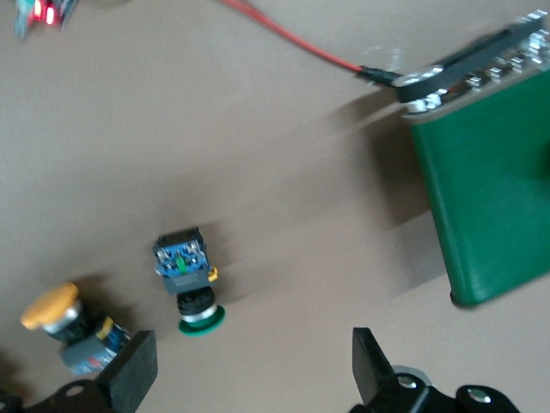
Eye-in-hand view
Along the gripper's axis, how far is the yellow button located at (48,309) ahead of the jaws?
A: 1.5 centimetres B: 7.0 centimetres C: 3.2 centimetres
B
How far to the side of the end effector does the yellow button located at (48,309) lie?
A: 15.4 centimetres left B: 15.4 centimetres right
A
